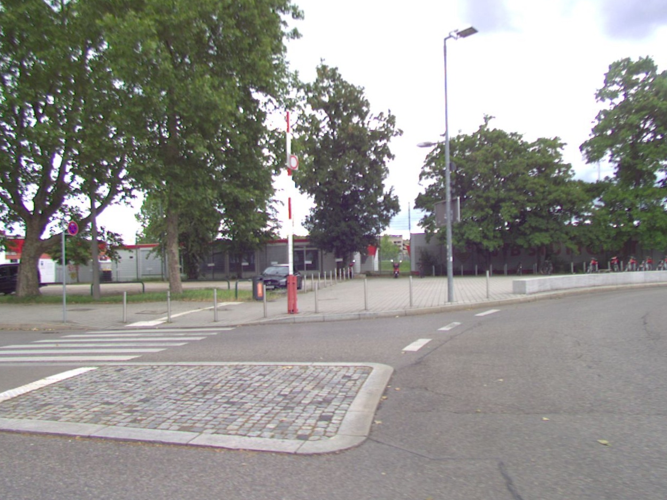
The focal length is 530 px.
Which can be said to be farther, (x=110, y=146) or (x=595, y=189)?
(x=595, y=189)

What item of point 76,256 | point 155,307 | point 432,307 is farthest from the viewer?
point 76,256

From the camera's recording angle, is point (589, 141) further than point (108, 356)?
Yes

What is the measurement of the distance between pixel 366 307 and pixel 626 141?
28036mm

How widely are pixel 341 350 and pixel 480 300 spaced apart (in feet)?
32.8

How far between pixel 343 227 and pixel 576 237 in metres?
16.5

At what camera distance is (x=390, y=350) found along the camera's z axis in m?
9.57

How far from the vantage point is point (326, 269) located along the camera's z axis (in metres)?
47.4

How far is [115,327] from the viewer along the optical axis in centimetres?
1612

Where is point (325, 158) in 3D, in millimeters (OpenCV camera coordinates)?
(-654, -7488, 44905)

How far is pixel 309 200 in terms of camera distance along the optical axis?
4758cm

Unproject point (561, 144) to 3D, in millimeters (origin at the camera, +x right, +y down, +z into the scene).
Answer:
(17158, -7697, 40071)

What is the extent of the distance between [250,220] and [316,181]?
52.8ft

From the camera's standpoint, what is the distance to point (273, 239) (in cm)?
4414

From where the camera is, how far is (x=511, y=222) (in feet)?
118

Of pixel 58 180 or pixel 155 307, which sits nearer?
pixel 155 307

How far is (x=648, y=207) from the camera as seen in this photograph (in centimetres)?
3655

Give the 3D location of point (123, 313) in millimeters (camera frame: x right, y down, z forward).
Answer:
(-7683, 2269, 19607)

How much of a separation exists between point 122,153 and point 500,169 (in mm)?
25604

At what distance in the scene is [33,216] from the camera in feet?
90.9

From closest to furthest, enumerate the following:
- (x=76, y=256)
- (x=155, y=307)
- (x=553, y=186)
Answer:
(x=155, y=307) → (x=553, y=186) → (x=76, y=256)

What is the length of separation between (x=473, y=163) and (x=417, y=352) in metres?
32.8

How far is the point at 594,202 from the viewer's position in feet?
131
